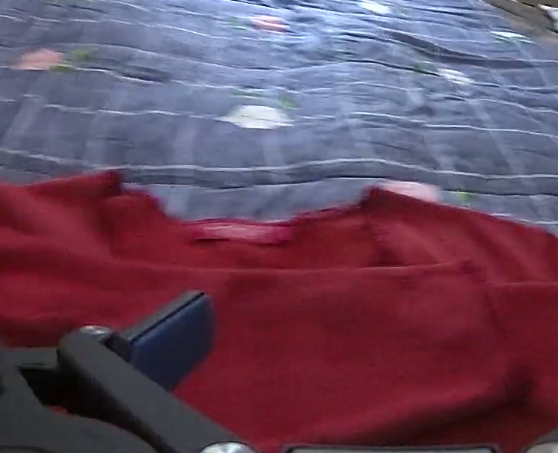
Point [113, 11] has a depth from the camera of 607 millimeters.
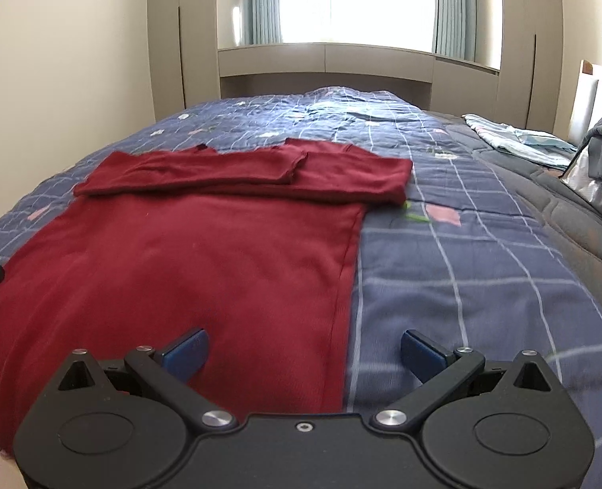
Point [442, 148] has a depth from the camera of 505 millimeters.
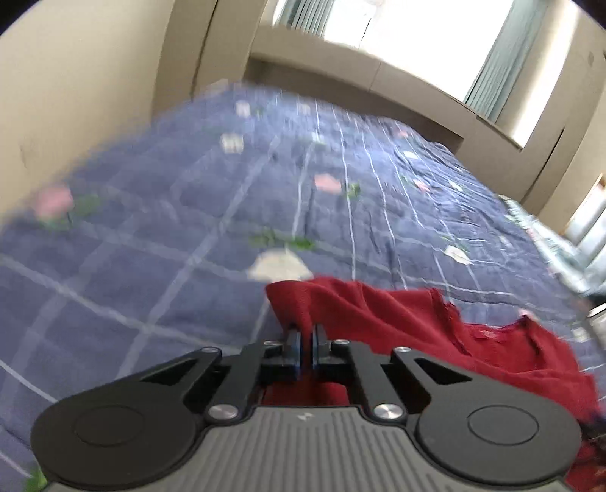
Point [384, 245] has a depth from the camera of 321 millimeters.
